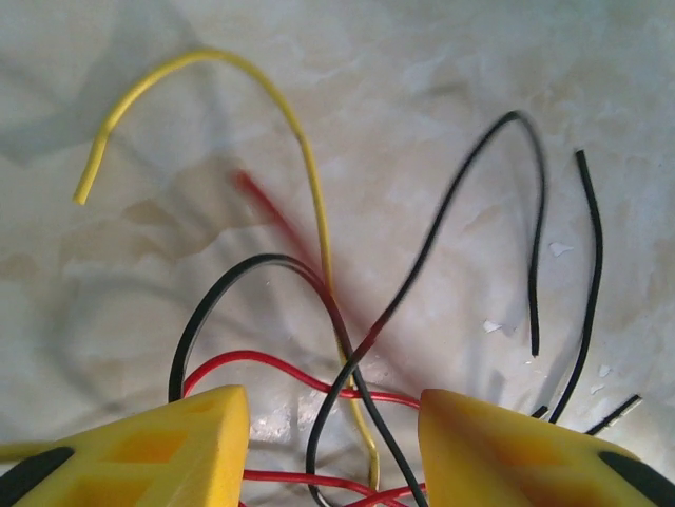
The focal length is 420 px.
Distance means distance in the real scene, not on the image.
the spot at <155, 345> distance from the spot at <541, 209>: 16.8 centimeters
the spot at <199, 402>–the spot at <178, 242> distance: 6.0 centimeters
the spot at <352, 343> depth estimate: 15.3 centimeters
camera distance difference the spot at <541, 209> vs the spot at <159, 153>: 6.3 centimeters
